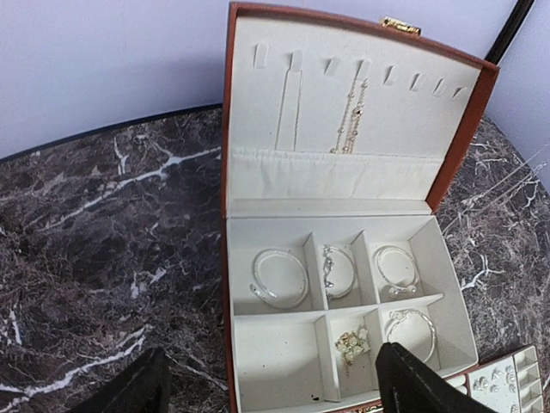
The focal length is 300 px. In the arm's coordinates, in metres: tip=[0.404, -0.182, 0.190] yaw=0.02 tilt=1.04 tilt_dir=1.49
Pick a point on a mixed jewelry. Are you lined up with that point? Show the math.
Mixed jewelry: at (260, 290)
Where the gripper would land if it went straight down: (242, 379)
Gap right in the picture ≈ 0.016 m
Gap up in the picture ≈ 0.085 m
Picture right, in the arm's axes = (cos(yaw), sin(yaw)) = (cos(0.02), sin(0.02)) = (1.000, 0.020)
Picture up, in the arm's axes = (-sin(yaw), cos(yaw)) = (-0.020, 1.000)
Move = gap right × picture right + gap up × picture up = 0.016 × (1.000, 0.020) + 0.085 × (-0.020, 1.000) = (0.014, 0.085) m
Target = tip + move = (0.404, -0.182) + (0.014, 0.085) = (0.418, -0.097) m
Length of the move = √(0.014² + 0.085²) = 0.086 m
Lined up (within 0.02 m)? 0.086 ≥ 0.02, so no
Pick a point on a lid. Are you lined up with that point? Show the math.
Lid: at (352, 115)
Where the gripper would land if it went straight down: (242, 379)
Gap right in the picture ≈ 0.073 m
Gap up in the picture ≈ 0.180 m
Picture right, in the arm's axes = (cos(yaw), sin(yaw)) = (cos(0.02), sin(0.02)) = (1.000, 0.020)
Picture up, in the arm's axes = (-sin(yaw), cos(yaw)) = (-0.020, 1.000)
Move = gap right × picture right + gap up × picture up = 0.073 × (1.000, 0.020) + 0.180 × (-0.020, 1.000) = (0.069, 0.181) m
Target = tip + move = (0.404, -0.182) + (0.069, 0.181) = (0.473, -0.001) m
Length of the move = √(0.069² + 0.181²) = 0.194 m
Lined up (within 0.02 m)? 0.194 ≥ 0.02, so no
